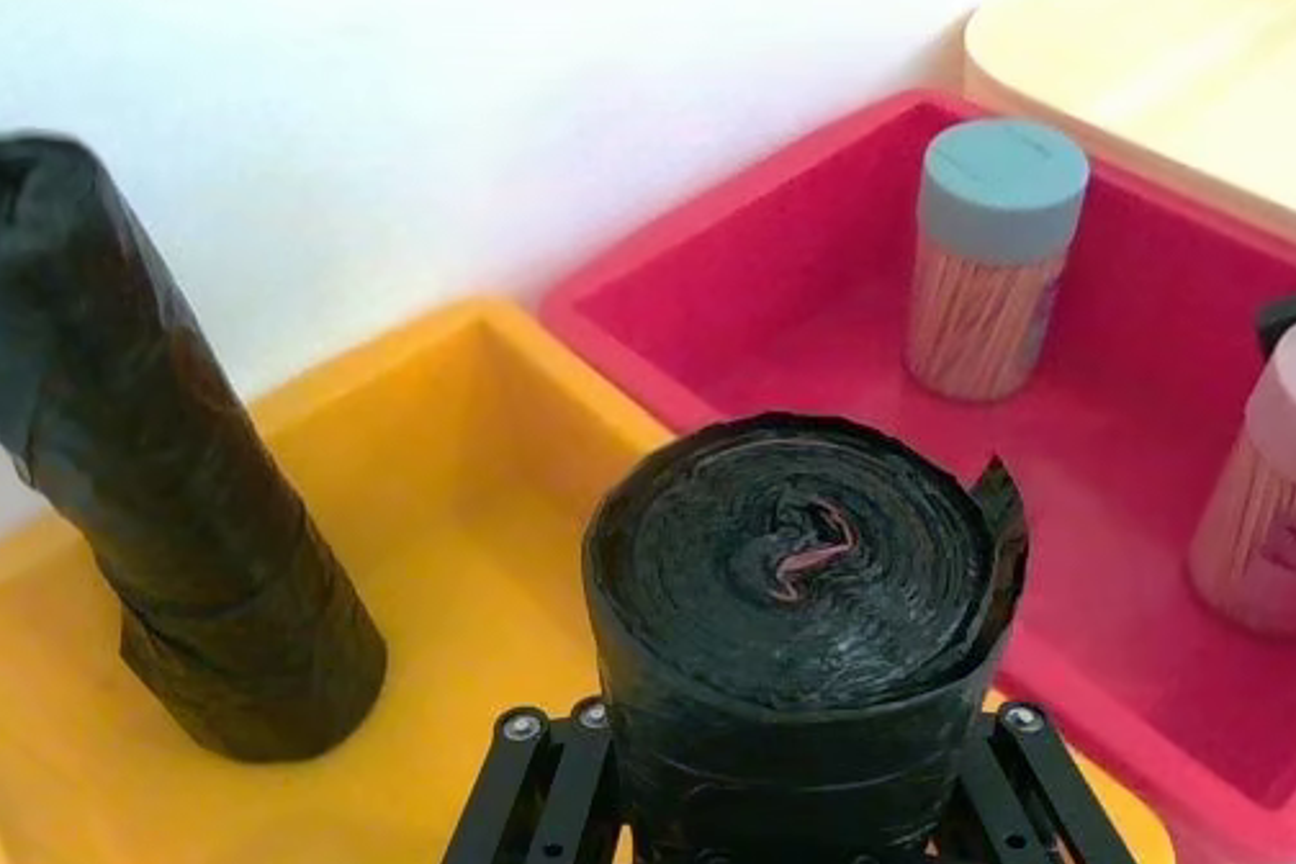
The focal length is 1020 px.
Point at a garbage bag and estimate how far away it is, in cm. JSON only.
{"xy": [57, 333], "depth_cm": 17.4}
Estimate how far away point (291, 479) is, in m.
0.273
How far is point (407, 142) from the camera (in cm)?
25.6
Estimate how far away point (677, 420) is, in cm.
26.8
